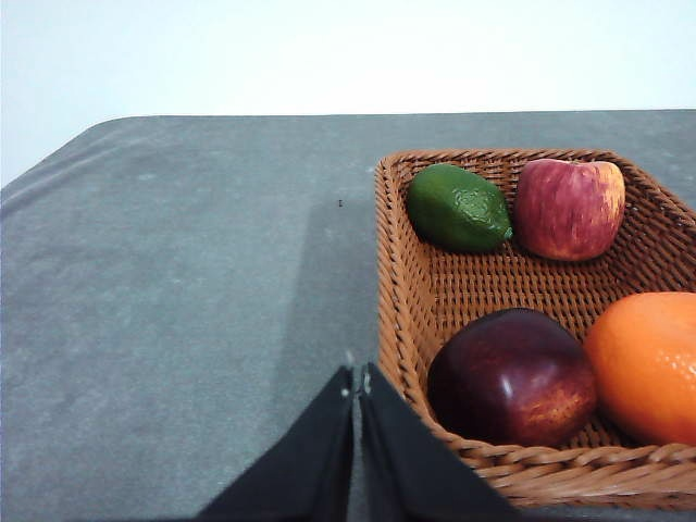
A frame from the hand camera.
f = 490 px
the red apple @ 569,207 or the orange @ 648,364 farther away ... red apple
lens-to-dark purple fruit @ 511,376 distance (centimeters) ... 19
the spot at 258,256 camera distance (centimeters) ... 39
